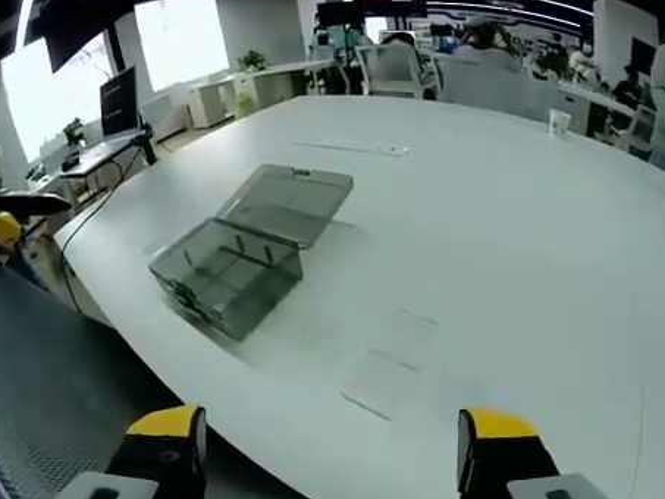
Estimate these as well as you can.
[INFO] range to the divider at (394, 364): 25.6 cm
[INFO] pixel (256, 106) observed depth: 389.5 cm
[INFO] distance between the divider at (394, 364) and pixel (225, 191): 48.0 cm
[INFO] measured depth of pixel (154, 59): 360.1 cm
